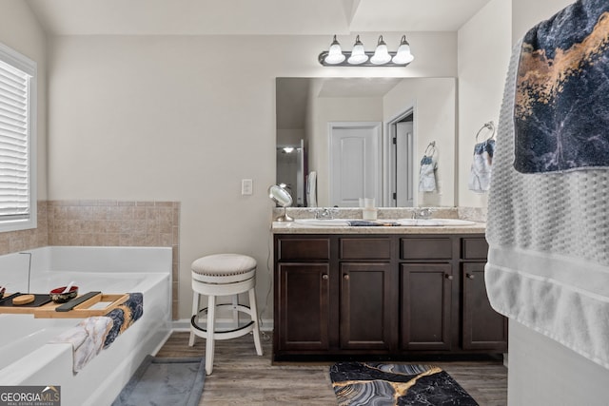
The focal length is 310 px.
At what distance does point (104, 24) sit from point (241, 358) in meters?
2.70

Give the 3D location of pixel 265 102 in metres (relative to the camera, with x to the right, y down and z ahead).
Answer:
(-0.32, -0.81, 2.47)

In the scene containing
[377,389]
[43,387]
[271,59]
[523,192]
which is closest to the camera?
[523,192]

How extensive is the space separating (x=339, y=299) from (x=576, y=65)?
1.63m

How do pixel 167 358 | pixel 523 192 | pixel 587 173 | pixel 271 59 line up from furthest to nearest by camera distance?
pixel 271 59 > pixel 167 358 > pixel 523 192 > pixel 587 173

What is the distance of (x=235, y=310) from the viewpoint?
7.51 ft

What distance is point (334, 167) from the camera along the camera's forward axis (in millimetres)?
2469

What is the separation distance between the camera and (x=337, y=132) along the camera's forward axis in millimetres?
2467

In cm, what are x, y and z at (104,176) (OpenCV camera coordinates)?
(-161, -21, 247)

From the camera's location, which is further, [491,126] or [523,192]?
[491,126]

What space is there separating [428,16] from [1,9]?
2975 mm

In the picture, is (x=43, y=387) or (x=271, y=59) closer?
(x=43, y=387)

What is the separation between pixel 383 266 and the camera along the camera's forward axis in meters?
1.94

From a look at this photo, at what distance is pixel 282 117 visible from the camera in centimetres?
246

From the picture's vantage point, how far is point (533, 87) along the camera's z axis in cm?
66

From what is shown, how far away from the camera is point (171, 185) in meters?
2.47

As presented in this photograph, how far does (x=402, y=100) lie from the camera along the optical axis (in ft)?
8.11

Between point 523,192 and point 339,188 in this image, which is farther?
point 339,188

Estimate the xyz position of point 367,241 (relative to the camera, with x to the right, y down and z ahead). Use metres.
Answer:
(0.40, 0.24, 1.94)

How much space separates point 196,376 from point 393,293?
4.24 feet

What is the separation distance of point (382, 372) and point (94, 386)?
153cm

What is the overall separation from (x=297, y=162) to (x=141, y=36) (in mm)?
1588

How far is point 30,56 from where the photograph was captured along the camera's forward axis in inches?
89.8
